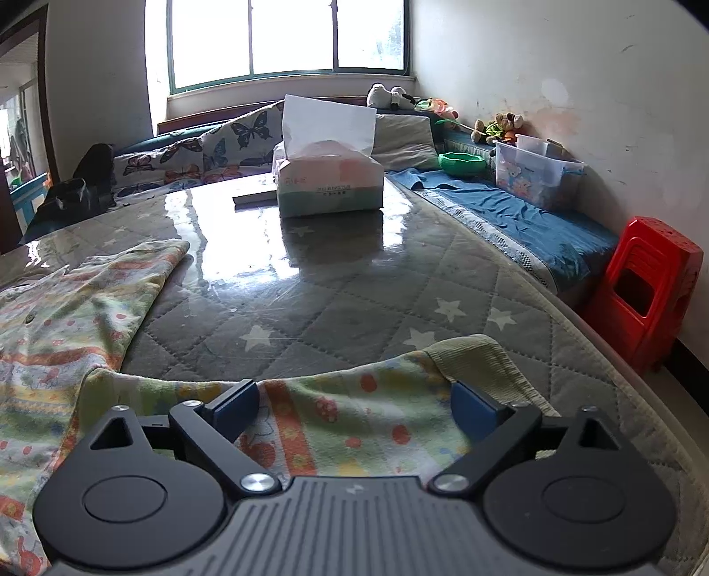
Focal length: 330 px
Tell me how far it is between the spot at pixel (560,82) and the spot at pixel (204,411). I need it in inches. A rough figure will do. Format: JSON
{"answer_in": 76}
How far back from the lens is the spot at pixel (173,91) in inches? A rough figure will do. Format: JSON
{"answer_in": 76}
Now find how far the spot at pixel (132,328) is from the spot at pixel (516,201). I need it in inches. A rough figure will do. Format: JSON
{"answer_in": 60}
